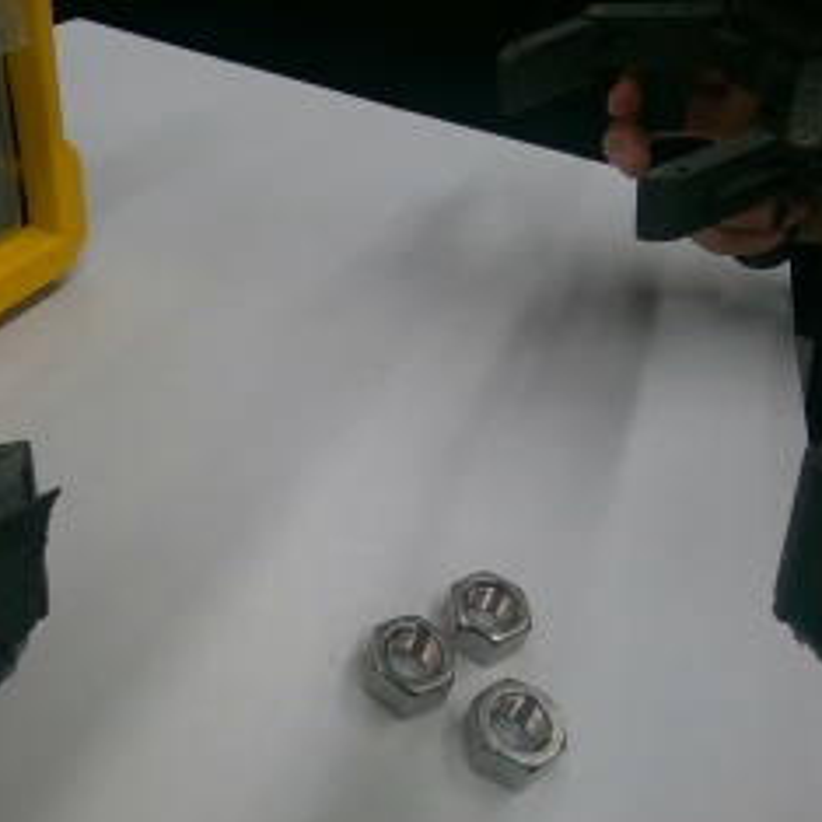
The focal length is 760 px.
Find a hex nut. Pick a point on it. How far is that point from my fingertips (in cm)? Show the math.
Where the fingertips would meet: pixel (406, 470), depth ≈ 11.4 cm
Hex nut: pixel (487, 620), depth ≈ 20.2 cm
Forward = object depth - fingertip depth = 20.2 - 11.4 = 8.8 cm
Right of the fingertips ≈ 2.9 cm
Down from the fingertips ≈ 4.6 cm
Straight-line distance = √(forward² + right² + down²) = √(8.8² + 2.9² + 4.6²) = 10.3 cm
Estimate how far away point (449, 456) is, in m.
0.261
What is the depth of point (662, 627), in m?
0.220
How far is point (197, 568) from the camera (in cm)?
21.2
